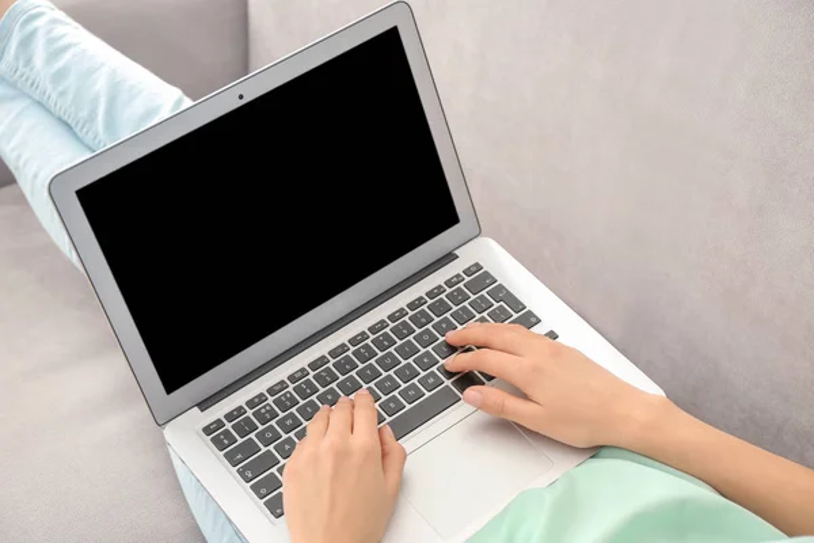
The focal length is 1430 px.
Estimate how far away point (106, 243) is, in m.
1.08
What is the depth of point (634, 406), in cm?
112.8
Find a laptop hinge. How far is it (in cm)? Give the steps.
Position in the image: (326, 331)
Opposite edges: (198, 407), (456, 255)
Apparent span = √((456 − 198)² + (407 − 255)²) = 299 px
True span ≈ 24.9 cm
Depth = focal length × true span / apparent span = 1430 × 24.9 / 299 = 119.1 cm
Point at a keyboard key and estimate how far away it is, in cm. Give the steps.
Position in the image: (423, 412)
Opposite edges: (394, 431), (453, 392)
Apparent span = √((453 − 394)² + (431 − 392)²) = 71 px
True span ≈ 5.8 cm
Depth = focal length × true span / apparent span = 1430 × 5.8 / 71 = 116.8 cm
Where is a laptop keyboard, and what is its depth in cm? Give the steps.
Position in the image: (373, 368)
Opposite edges: (227, 460), (512, 295)
Apparent span = √((512 − 227)² + (460 − 295)²) = 329 px
True span ≈ 27.2 cm
Depth = focal length × true span / apparent span = 1430 × 27.2 / 329 = 118.2 cm
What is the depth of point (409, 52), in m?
1.18
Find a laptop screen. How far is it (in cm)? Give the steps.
Position in the image: (270, 209)
Opposite edges: (126, 302), (422, 109)
Apparent span = √((422 − 126)² + (302 − 109)²) = 353 px
True span ≈ 28.6 cm
Depth = focal length × true span / apparent span = 1430 × 28.6 / 353 = 115.9 cm
